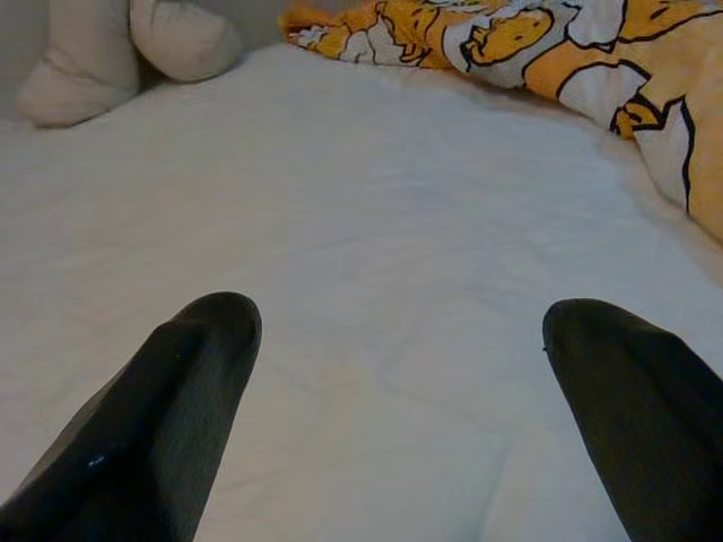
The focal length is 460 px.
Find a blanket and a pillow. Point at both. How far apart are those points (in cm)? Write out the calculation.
Blanket: at (636, 64), depth ≈ 46.4 cm
Pillow: at (192, 44), depth ≈ 93.3 cm
Offset in the image plane ≈ 67.6 cm
Depth offset = 93.3 − 46.4 = 46.9 cm
Straight-line distance = √(offset in the image plane² + depth offset²) = √(67.6² + 46.9²) = 82.3 cm
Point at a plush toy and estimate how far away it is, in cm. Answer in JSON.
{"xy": [84, 78], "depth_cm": 92.9}
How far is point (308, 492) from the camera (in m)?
0.272
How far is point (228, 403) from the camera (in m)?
0.086
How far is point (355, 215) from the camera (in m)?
0.482
